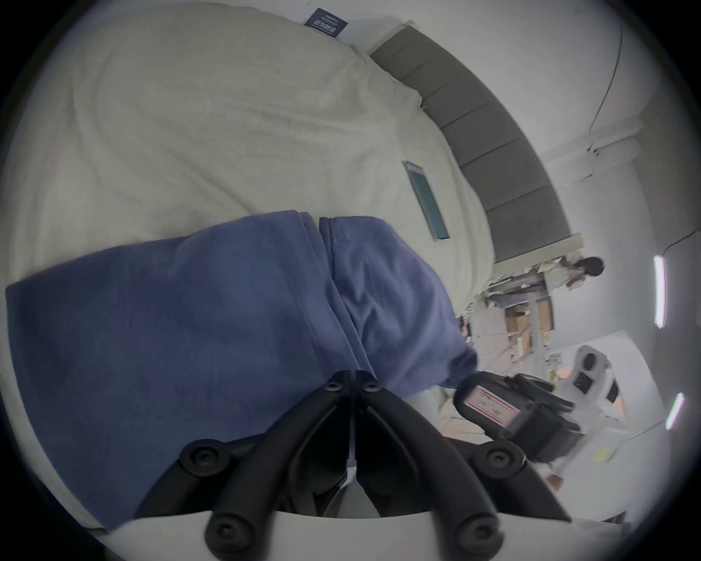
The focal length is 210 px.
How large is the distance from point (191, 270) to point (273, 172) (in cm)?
11.1

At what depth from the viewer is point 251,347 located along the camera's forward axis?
0.366ft

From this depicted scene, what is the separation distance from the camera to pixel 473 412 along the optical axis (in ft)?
0.347

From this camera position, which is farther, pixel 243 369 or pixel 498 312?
pixel 498 312

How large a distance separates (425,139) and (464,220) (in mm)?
250

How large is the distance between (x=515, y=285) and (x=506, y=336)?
1353 mm

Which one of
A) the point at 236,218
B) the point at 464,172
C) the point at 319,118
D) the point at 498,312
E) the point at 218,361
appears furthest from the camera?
the point at 498,312

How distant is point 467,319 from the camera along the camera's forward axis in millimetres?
1599

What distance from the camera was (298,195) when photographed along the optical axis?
0.565ft

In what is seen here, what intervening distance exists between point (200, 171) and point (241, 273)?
9.0 centimetres

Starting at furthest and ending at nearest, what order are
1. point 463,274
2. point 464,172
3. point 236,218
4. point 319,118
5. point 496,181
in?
1. point 464,172
2. point 496,181
3. point 463,274
4. point 319,118
5. point 236,218

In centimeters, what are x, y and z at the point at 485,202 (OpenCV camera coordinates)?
(41.0, -24.1, 52.2)

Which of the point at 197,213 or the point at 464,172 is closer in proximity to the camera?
the point at 197,213

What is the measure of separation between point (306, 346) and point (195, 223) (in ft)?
0.361

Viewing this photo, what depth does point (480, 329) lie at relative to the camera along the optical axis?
7.095 ft

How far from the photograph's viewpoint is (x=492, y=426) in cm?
9.6

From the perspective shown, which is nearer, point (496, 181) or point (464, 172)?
point (496, 181)

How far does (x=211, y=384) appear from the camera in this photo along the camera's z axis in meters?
0.094

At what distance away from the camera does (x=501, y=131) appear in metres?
0.416

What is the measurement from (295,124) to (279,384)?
9.76 inches

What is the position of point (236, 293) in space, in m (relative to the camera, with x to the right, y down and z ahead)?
(-0.068, 0.007, 0.110)

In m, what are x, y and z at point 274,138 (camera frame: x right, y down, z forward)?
(-0.076, -0.139, 0.164)

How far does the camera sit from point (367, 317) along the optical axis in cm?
14.2
